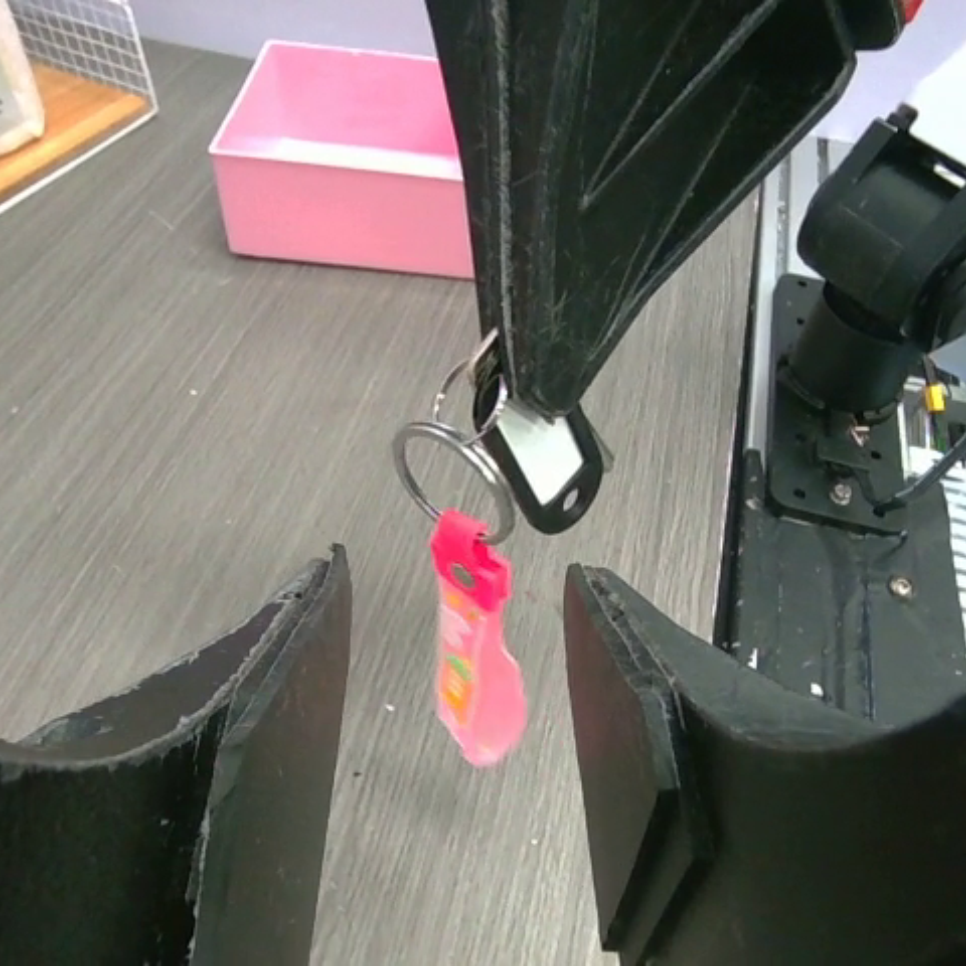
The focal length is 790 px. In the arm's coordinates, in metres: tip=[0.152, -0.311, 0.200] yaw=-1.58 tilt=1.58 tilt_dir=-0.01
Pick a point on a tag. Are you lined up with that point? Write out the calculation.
Tag: pixel (481, 705)
Where the gripper would land if it went straight down: (448, 861)
Gap right in the image ≈ 0.007 m
Gap up in the image ≈ 0.010 m
Image right, in the arm's axes = (cos(yaw), sin(yaw)) = (cos(-1.58), sin(-1.58)) = (-0.009, -1.000)
Image up, in the arm's axes = (-sin(yaw), cos(yaw)) = (1.000, -0.009)
Move = gap right × image right + gap up × image up = 0.007 × (-0.009, -1.000) + 0.010 × (1.000, -0.009) = (0.010, -0.007) m
Goal = tip + move = (0.152, -0.311) + (0.010, -0.007) = (0.162, -0.318) m
Distance to move = √(0.010² + (-0.007)²) = 0.012 m
Lined up (within 0.02 m)? 0.012 < 0.02, so yes
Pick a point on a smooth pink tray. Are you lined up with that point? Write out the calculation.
Smooth pink tray: pixel (306, 182)
Where the gripper would land if it went straight down: (448, 861)
Gap right in the image ≈ -0.089 m
Gap up in the image ≈ 0.344 m
Image right, in the arm's axes = (cos(yaw), sin(yaw)) = (cos(-1.58), sin(-1.58)) = (-0.009, -1.000)
Image up, in the arm's axes = (-sin(yaw), cos(yaw)) = (1.000, -0.009)
Move = gap right × image right + gap up × image up = -0.089 × (-0.009, -1.000) + 0.344 × (1.000, -0.009) = (0.345, 0.086) m
Goal = tip + move = (0.152, -0.311) + (0.345, 0.086) = (0.497, -0.225) m
Distance to move = √(0.345² + 0.086²) = 0.356 m
Lined up (within 0.02 m)? 0.356 ≥ 0.02, so no
